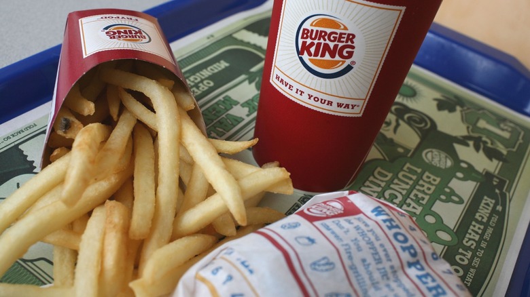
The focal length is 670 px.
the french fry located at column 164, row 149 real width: 0.4 inches
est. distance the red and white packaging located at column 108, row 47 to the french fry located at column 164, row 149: 2.9 inches
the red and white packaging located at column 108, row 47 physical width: 2.6 inches
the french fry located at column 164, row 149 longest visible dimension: 3.5 inches
